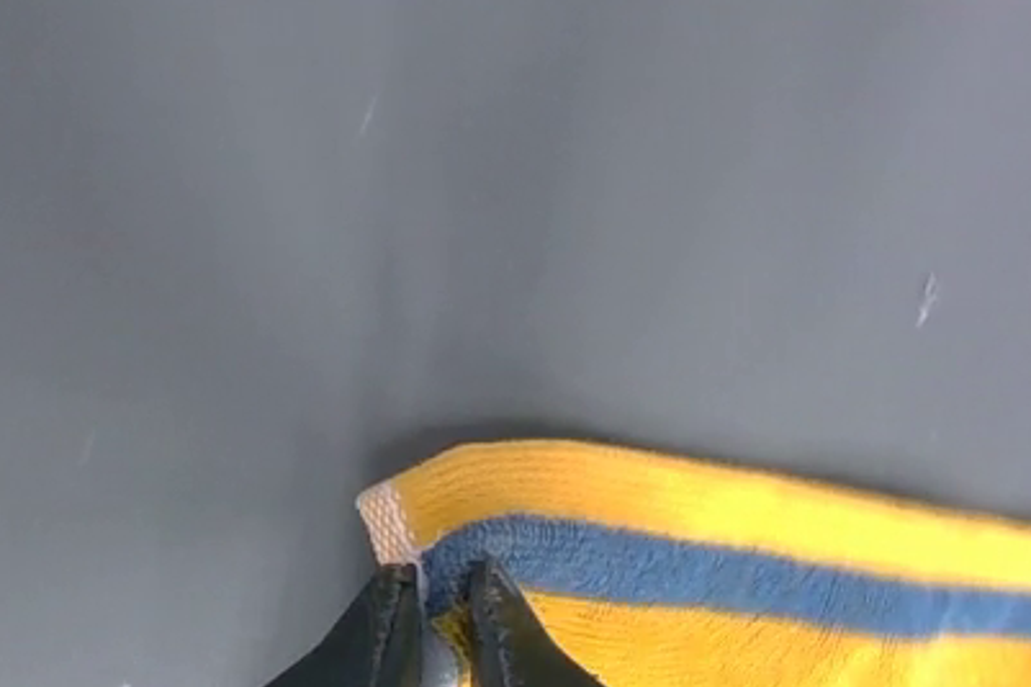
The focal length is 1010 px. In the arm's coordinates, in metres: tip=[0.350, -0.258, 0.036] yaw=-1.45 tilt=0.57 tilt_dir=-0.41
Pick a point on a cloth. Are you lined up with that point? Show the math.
Cloth: pixel (813, 631)
Spot straight below the gripper: (424, 562)
Offset right in the image ≈ 0.079 m
Offset up in the image ≈ -0.031 m
Image right, in the arm's axes = (cos(yaw), sin(yaw)) = (cos(-1.45), sin(-1.45)) = (0.121, -0.993)
Image up, in the arm's axes = (-sin(yaw), cos(yaw)) = (0.993, 0.121)
Move = offset right · image right + offset up · image up = 0.079 · (0.121, -0.993) + (-0.031) · (0.993, 0.121) = (-0.021, -0.082) m
Target = tip + move = (0.350, -0.258) + (-0.021, -0.082) = (0.329, -0.340) m
Length of the move = √((-0.021)² + (-0.082)²) = 0.085 m
Lined up (within 0.02 m)? 0.085 ≥ 0.02, so no
